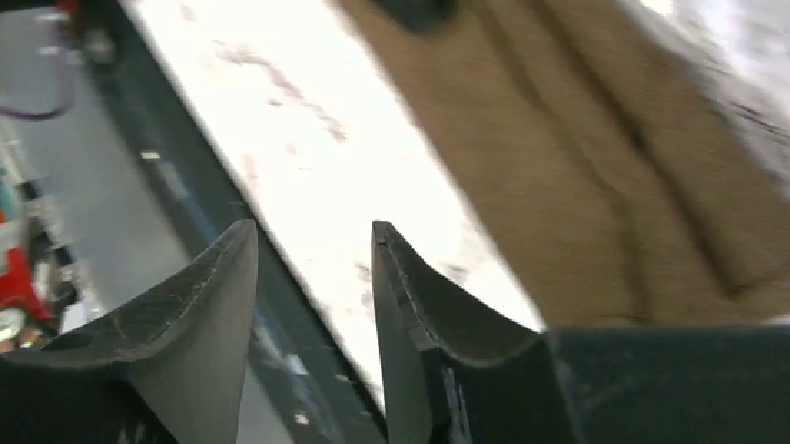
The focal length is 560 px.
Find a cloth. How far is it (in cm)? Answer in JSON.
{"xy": [620, 198], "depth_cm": 18.0}
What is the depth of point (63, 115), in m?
0.634
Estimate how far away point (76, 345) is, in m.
0.071
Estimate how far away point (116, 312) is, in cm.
8.8
